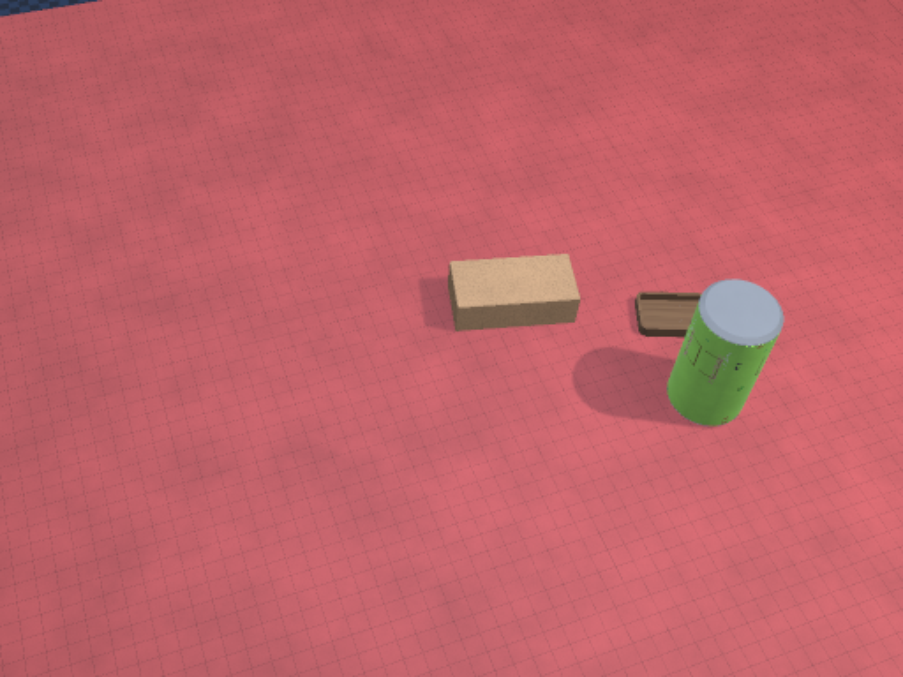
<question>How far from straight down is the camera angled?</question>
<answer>37°</answer>
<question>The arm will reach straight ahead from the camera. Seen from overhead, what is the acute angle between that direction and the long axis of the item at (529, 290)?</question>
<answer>78°</answer>
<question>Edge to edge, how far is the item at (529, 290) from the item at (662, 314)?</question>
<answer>58 mm</answer>
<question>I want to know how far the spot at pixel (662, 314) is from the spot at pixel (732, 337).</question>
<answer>165 mm</answer>
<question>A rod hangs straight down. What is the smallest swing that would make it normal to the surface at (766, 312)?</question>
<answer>0°</answer>
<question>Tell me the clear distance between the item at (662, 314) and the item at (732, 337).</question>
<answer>31 mm</answer>
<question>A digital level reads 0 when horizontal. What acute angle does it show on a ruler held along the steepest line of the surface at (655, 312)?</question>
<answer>0°</answer>
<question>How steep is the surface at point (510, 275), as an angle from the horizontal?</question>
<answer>0°</answer>
